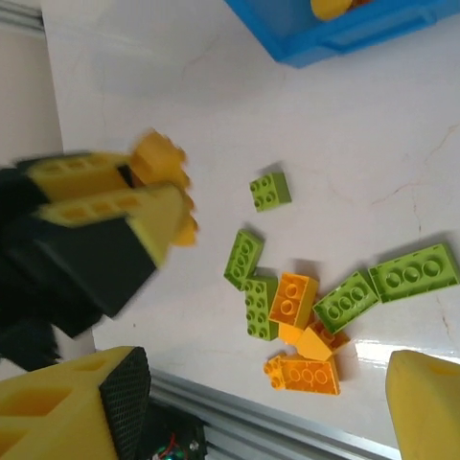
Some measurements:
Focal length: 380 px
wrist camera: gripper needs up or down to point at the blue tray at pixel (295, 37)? In the picture, up.
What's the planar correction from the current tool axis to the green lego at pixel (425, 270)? Move the gripper 122 mm to the right and 83 mm down.
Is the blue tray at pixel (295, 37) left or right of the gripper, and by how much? That's 22 mm to the right.
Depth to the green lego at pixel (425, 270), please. About 284 mm from the camera.
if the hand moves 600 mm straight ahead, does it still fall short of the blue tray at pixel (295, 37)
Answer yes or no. No.
